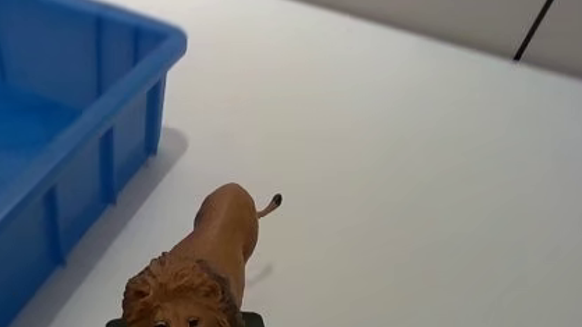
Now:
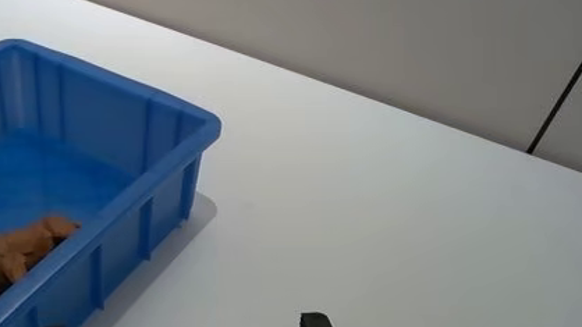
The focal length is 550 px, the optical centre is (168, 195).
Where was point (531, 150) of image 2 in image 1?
[517, 58]
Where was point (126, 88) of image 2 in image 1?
[70, 4]
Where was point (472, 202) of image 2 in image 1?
[465, 115]
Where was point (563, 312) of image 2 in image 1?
[574, 224]
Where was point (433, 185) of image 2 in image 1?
[421, 100]
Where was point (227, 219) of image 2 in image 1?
[201, 152]
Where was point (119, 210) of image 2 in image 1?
[73, 143]
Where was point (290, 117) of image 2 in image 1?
[259, 37]
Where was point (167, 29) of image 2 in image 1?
out of view
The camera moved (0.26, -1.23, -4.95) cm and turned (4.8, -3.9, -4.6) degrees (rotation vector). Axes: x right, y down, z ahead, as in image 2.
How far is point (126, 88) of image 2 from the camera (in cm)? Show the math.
Match in image 1: (70, 4)
Lens distortion: small
Without the rotation = (70, 4) rotated by (-4.8, 3.9, 4.6) degrees = (123, 50)
Shift in y = 50 - 88 = -38 px
Pixels from centre = 50 - 195 = -145 px
Depth = (focal length · move down - pixels from centre · move ahead) / shift = (550 · (-1.23) - (-145) · (-4.95)) / (-38) = (-676.5 - 717.75) / (-38) = -1394.25 / (-38) = 36.7 cm
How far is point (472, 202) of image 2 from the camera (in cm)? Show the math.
Match in image 1: (465, 115)
Lens distortion: small
Without the rotation = (465, 115) rotated by (-4.8, 3.9, 4.6) degrees = (517, 186)
Shift in x = 517 - 472 = 45 px
Pixels from centre = 517 - 168 = 349 px
Depth = (focal length · move right - pixels from centre · move ahead) / shift = (550 · 0.26 - 349 · (-4.95)) / 45 = (143 - (-1727.55)) / 45 = 1870.55 / 45 = 41.6 cm
